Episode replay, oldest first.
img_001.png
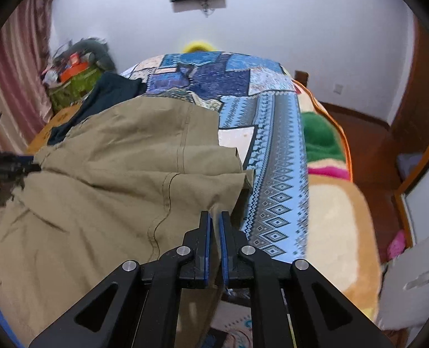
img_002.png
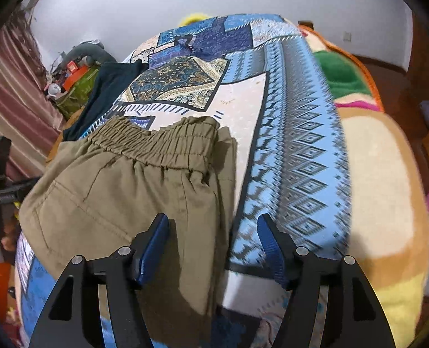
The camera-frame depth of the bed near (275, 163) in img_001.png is 8.6 inches.
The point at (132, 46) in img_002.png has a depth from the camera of 44.2 inches.
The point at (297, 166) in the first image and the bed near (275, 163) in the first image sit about 1.2 inches from each other.
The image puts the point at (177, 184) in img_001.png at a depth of 6.3 inches.
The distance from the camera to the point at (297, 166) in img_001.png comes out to 7.9 inches.
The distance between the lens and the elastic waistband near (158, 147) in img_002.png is 6.1 inches.
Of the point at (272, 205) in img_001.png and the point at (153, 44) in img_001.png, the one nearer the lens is the point at (272, 205) in img_001.png.
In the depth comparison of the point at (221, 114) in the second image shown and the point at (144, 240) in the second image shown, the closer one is the point at (144, 240) in the second image shown.
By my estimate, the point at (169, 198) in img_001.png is 6.3 inches from the camera.
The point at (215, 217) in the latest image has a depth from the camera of 4.6 inches.
